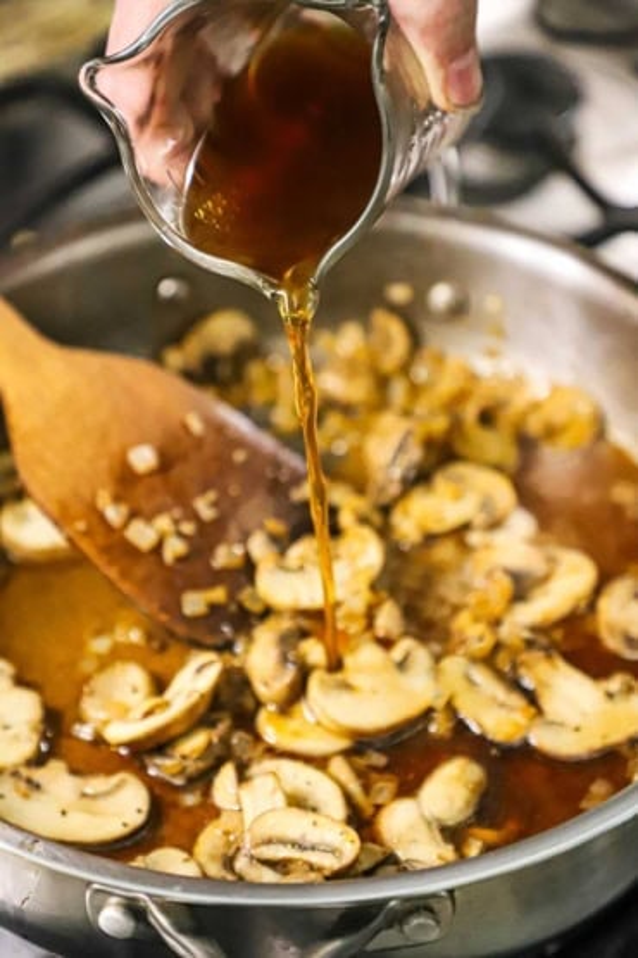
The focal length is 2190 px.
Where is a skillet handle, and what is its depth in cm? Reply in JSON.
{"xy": [349, 945], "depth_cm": 53.4}
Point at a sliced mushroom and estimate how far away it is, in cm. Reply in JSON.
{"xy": [375, 689], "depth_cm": 62.8}
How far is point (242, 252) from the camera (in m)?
0.59
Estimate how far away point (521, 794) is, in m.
0.61
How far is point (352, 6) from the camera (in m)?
0.56
